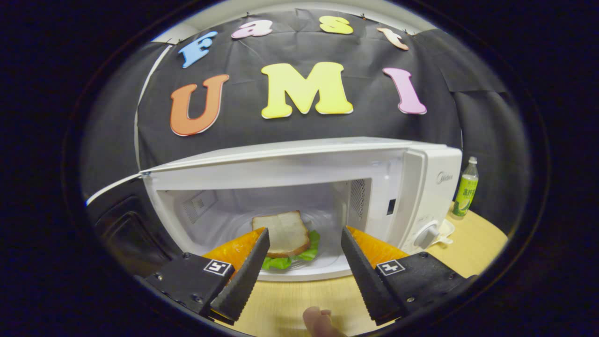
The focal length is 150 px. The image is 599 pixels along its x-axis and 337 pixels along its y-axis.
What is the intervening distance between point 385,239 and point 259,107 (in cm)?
55.7

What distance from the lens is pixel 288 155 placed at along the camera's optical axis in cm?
13.1

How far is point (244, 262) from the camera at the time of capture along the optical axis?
81mm

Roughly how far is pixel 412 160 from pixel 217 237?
0.38 metres

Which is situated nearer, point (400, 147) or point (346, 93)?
point (400, 147)

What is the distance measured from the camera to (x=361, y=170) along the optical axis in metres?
0.14

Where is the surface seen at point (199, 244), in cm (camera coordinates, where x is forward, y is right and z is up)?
(19.8, -19.0, -15.3)

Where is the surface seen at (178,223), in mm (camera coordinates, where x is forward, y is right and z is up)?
(161, -191, -91)

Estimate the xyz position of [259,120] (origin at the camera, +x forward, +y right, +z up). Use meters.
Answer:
(0.490, -0.145, 0.206)

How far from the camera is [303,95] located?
1.589ft

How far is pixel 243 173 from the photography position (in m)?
0.13

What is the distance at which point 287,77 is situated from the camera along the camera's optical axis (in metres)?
0.47

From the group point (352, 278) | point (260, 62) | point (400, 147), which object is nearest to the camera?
point (400, 147)

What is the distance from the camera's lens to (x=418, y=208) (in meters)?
0.12

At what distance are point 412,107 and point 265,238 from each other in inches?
29.42

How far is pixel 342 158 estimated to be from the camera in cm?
13.4

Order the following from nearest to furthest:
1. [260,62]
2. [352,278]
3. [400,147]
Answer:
[400,147] < [352,278] < [260,62]

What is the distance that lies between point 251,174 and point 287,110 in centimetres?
43.6

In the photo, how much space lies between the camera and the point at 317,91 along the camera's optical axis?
48.4 cm

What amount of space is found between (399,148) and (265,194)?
0.37 m

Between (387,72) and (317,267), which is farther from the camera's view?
(387,72)

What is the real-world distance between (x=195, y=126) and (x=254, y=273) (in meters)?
0.60

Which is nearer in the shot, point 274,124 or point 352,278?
point 352,278
